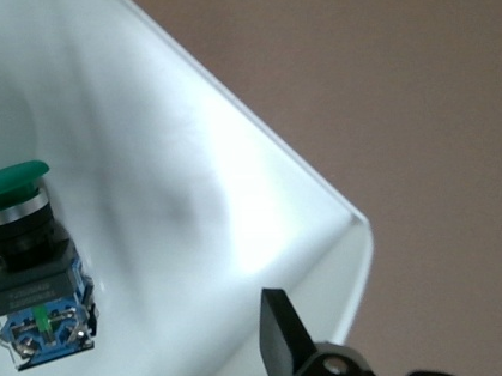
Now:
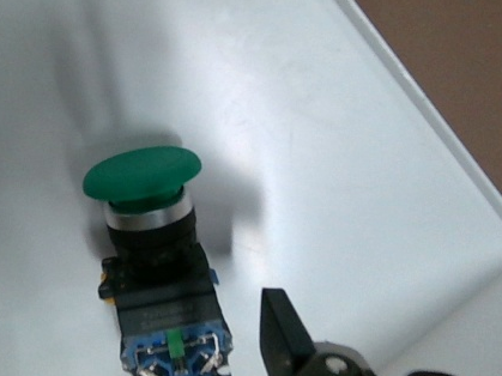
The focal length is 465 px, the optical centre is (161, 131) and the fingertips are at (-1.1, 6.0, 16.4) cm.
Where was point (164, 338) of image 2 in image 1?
[31, 315]
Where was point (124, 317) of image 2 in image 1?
out of view
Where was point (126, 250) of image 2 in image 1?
out of view
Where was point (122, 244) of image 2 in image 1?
out of view
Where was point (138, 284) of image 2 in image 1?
[6, 272]
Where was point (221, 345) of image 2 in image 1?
[80, 317]
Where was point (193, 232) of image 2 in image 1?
[50, 223]
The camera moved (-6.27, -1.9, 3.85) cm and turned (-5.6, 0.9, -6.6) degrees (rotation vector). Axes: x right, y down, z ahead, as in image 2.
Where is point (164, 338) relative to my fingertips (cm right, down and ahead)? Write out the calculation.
In image 1: (31, 315)
Lens distortion: small
With the camera's turn undone = (31, 315) rotated by (5.6, -0.9, 6.6) degrees = (10, 249)
Shift in x = 10 - 164 = -154 px
Pixels from centre = 10 - 161 = -151 px
Depth = (focal length · move right - pixels from centre · move ahead) / shift = (465 · (-6.27) - (-151) · 3.85) / (-154) = (-2915.55 - (-581.35)) / (-154) = -2334.2 / (-154) = 15.2 cm
Right of the camera = (x - centre x) · depth / focal length = (164 - 161) · 15.2 / 465 = 0.1 cm
Down from the camera = (y - centre y) · depth / focal length = (338 - 131) · 15.2 / 465 = 6.8 cm
From the fingertips = (right, down, depth) - fingertips = (0.1, 6.8, 15.2) - (-1.1, 6.0, 16.4) = (1.2, 0.8, -1.2) cm
Between the fingers? yes
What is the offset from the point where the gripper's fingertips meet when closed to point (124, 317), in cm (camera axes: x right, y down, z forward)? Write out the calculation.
In image 1: out of view, so can't triangulate
Depth ≈ 14.8 cm
Right of the camera = (x - centre x) · depth / focal length = (124 - 161) · 14.8 / 465 = -1.2 cm
Down from the camera = (y - centre y) · depth / focal length = (317 - 131) · 14.8 / 465 = 5.9 cm
From the fingertips = (right, down, depth) - fingertips = (-1.2, 5.9, 14.8) - (-1.1, 6.0, 16.4) = (-0.1, -0.1, -1.6) cm
Between the fingers? yes
